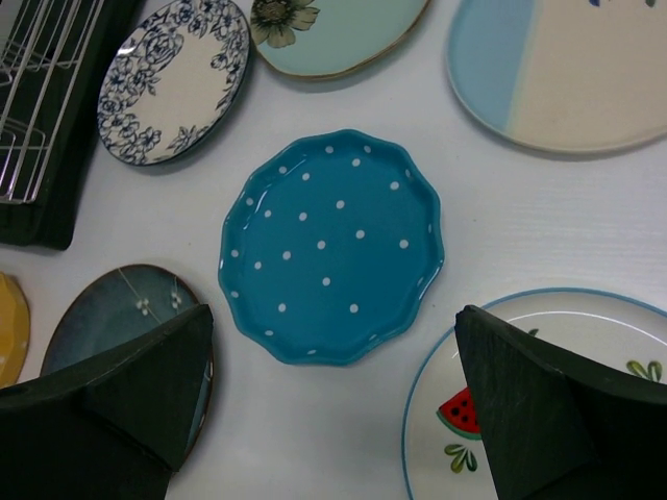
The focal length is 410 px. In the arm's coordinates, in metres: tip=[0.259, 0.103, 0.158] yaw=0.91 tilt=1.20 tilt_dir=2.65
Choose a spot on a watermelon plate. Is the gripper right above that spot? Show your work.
Watermelon plate: at (460, 414)
Where the gripper would land: (424, 349)
Gap right in the picture ≈ 0.023 m
Gap up in the picture ≈ -0.044 m
Picture right, in the arm's axes = (cos(yaw), sin(yaw)) = (cos(0.91), sin(0.91)) = (0.614, 0.790)
Picture up, in the arm's axes = (-sin(yaw), cos(yaw)) = (-0.790, 0.614)
Move = gap right * picture right + gap up * picture up = 0.023 * (0.614, 0.790) + (-0.044) * (-0.790, 0.614) = (0.049, -0.009) m
Goal = tip + move = (0.259, 0.103) + (0.049, -0.009) = (0.308, 0.094) m
Distance to move = sqrt(0.049^2 + (-0.009)^2) = 0.050 m
Lined up (within 0.02 m)? 0.050 >= 0.02, so no
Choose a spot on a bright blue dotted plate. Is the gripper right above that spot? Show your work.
Bright blue dotted plate: at (331, 245)
Where the gripper would land: (424, 349)
Gap right in the picture ≈ -0.070 m
Gap up in the picture ≈ 0.088 m
Picture right, in the arm's axes = (cos(yaw), sin(yaw)) = (cos(0.91), sin(0.91)) = (0.614, 0.790)
Picture up, in the arm's axes = (-sin(yaw), cos(yaw)) = (-0.790, 0.614)
Move = gap right * picture right + gap up * picture up = -0.070 * (0.614, 0.790) + 0.088 * (-0.790, 0.614) = (-0.113, -0.001) m
Goal = tip + move = (0.259, 0.103) + (-0.113, -0.001) = (0.146, 0.102) m
Distance to move = sqrt((-0.113)^2 + (-0.001)^2) = 0.113 m
Lined up (within 0.02 m)? 0.113 >= 0.02, so no
